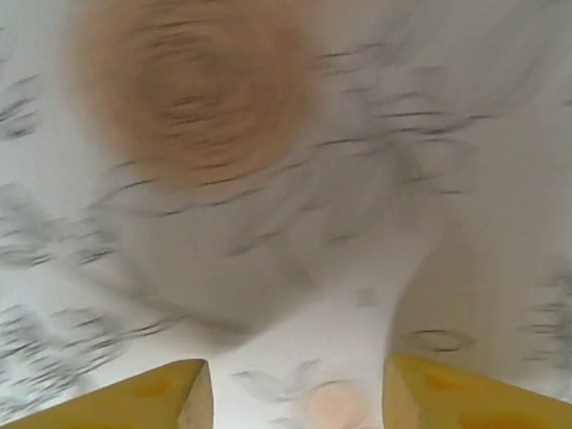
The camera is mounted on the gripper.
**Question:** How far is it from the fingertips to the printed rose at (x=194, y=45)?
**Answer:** 0.058 metres

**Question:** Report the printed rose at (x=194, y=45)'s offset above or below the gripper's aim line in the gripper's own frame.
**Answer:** up: 0.053 metres

